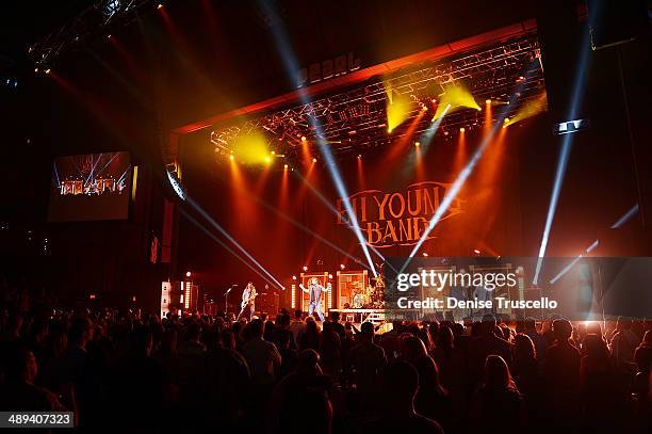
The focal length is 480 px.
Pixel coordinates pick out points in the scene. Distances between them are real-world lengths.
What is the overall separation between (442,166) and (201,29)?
10142 millimetres

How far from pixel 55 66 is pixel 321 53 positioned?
9.17 metres

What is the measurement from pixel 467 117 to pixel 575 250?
5.75 metres

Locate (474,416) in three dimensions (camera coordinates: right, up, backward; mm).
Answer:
(895, -1200, -2900)

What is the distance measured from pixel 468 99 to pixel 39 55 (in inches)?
519

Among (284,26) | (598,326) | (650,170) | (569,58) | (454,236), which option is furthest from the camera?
(454,236)

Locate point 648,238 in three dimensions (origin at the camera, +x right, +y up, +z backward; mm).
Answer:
(5387, -356, -8047)

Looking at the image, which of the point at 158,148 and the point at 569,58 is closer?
the point at 569,58

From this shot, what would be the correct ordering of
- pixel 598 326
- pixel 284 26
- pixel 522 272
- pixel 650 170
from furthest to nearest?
pixel 522 272 → pixel 284 26 → pixel 598 326 → pixel 650 170

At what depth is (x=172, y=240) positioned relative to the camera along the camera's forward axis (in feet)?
57.5

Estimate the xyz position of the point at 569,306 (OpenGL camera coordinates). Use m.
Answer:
(6.98, -2.56, -13.80)

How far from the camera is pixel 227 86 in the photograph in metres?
14.2

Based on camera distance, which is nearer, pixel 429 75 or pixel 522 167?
pixel 429 75

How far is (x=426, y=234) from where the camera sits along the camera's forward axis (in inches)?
735

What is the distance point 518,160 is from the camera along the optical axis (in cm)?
1698

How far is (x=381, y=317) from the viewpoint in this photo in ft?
58.5

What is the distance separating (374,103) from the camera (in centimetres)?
1585

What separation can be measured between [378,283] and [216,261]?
23.3ft

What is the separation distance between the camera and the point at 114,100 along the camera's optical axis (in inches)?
653

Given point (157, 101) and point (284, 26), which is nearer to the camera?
point (284, 26)

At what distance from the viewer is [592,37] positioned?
5.68 meters

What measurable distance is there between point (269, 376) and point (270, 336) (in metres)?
1.31

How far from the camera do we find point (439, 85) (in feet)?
47.2
